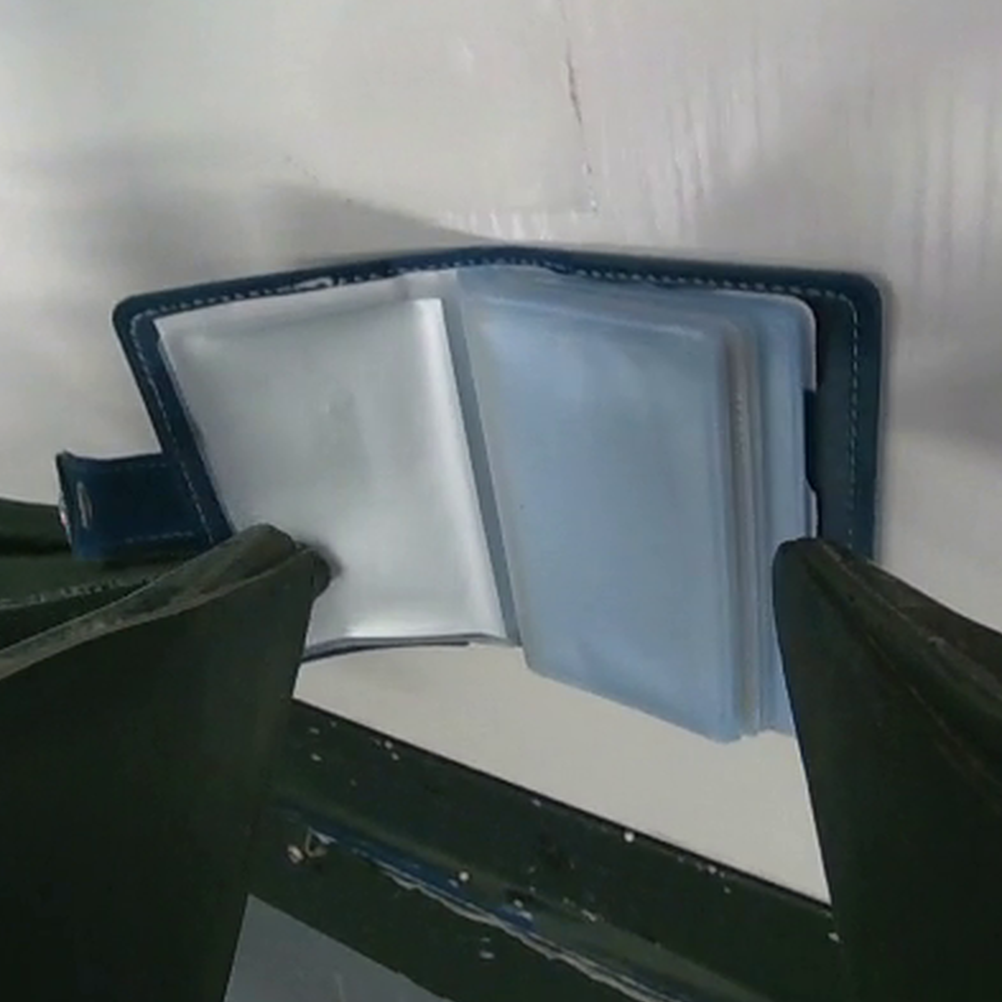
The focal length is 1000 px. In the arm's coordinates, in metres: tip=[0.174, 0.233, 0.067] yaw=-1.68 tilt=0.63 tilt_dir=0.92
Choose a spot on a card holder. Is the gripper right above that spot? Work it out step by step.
Card holder: pixel (557, 452)
Spot straight below the gripper: (663, 438)
Error right in the image ≈ -0.023 m
Error up in the image ≈ -0.012 m
Image right, in the arm's axes = (cos(yaw), sin(yaw)) = (cos(-1.68), sin(-1.68)) = (-0.109, -0.994)
Image up, in the arm's axes = (-sin(yaw), cos(yaw)) = (0.994, -0.109)
Move = error right × image right + error up × image up = -0.023 × (-0.109, -0.994) + (-0.012) × (0.994, -0.109) = (-0.009, 0.024) m
New position = tip + move = (0.174, 0.233) + (-0.009, 0.024) = (0.165, 0.257) m
Length of the move = √((-0.009)² + 0.024²) = 0.026 m
Lined up (within 0.02 m)? 0.026 ≥ 0.02, so no
